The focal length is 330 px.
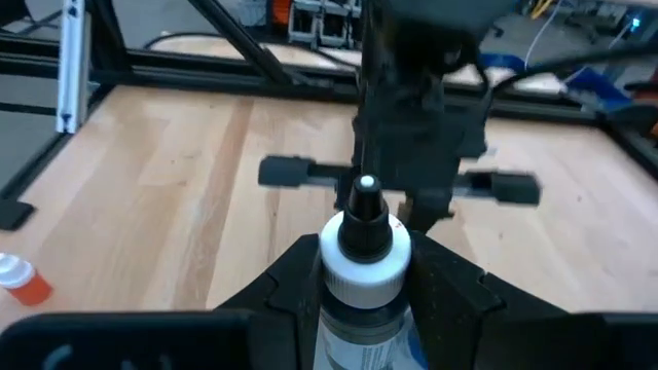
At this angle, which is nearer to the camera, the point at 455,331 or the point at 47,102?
the point at 455,331

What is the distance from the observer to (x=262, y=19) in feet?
7.395

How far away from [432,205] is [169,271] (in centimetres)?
20.7

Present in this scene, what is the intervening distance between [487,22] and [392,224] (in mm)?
107

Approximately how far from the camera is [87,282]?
0.817 ft

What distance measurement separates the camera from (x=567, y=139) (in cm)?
48.4

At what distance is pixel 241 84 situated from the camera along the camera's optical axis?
1.477ft

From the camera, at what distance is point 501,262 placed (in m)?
0.312

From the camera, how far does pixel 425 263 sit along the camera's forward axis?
8.4cm

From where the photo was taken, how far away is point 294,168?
0.217 metres

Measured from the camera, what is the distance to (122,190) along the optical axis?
31.5cm

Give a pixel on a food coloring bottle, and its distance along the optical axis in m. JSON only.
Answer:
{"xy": [363, 269], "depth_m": 0.091}

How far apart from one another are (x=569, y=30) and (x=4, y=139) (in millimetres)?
4460

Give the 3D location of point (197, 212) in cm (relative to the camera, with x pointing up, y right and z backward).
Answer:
(-2.4, -12.3, -30.9)

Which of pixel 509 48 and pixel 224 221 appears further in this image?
pixel 509 48

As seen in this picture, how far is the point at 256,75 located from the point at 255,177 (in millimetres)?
187

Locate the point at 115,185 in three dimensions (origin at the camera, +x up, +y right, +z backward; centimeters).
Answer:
(0.1, -20.7, -31.9)
